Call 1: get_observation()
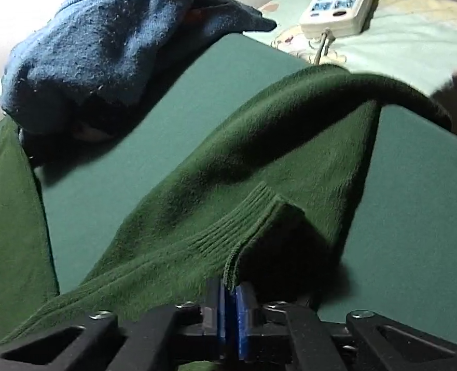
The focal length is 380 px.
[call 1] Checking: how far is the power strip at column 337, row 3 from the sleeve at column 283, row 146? 45.7 centimeters
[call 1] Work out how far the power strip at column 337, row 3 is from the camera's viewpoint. 56.4 centimeters
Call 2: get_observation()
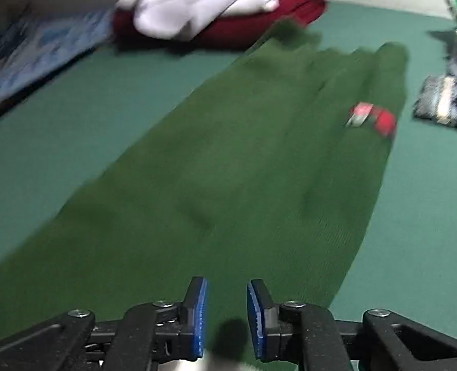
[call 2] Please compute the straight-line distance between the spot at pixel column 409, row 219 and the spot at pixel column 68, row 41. 66.9 centimeters
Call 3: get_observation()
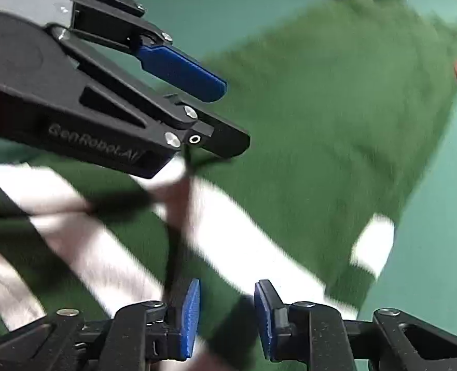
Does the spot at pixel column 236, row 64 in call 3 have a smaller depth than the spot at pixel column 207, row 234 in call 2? no
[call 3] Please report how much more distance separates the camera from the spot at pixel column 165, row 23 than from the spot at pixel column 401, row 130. 15.8 centimeters
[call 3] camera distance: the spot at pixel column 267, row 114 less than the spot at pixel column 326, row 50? yes
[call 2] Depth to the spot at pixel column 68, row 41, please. 65.5 centimeters
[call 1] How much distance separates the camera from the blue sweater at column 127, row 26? 35.2 centimeters
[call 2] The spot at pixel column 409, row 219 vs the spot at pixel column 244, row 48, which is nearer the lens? the spot at pixel column 409, row 219
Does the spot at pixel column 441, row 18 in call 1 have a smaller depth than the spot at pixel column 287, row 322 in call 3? no
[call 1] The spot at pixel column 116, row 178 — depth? 30.6 centimeters
